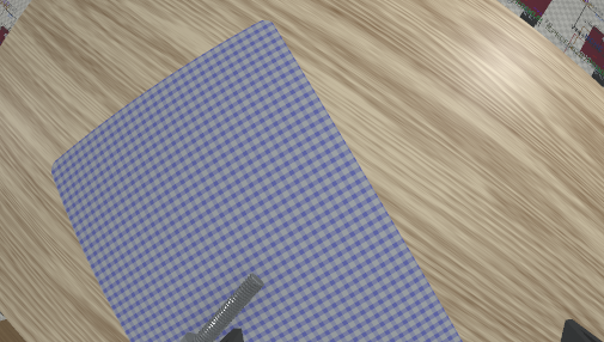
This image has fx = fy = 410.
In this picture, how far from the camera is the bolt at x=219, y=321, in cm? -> It's 33.2 cm away.
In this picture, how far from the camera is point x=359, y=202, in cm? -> It's 35.4 cm away.
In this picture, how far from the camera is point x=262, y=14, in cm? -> It's 38.6 cm away.
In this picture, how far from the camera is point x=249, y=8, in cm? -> It's 38.9 cm away.
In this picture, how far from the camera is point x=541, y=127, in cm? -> It's 34.7 cm away.
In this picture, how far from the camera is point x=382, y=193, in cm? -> It's 35.4 cm away.
